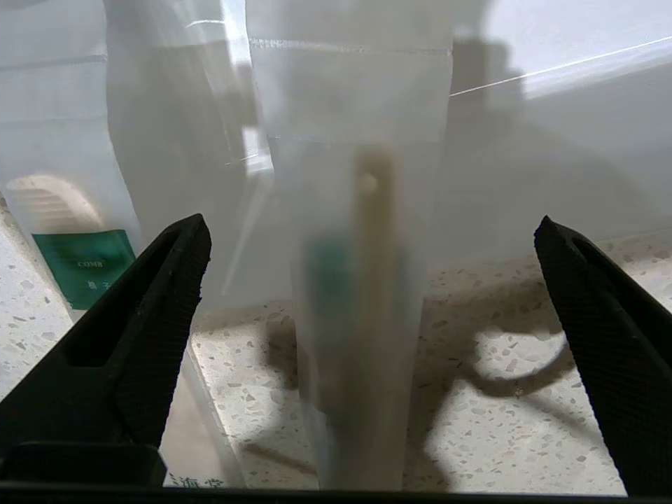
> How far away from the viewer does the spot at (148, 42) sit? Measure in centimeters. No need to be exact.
13 centimeters
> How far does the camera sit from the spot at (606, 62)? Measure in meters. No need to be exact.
0.15 meters
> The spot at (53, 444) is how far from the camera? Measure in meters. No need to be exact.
0.06 meters
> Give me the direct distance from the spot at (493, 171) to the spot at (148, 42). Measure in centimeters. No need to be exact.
11 centimeters
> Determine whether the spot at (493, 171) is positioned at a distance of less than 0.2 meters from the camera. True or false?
true
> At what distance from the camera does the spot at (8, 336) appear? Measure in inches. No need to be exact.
6 inches
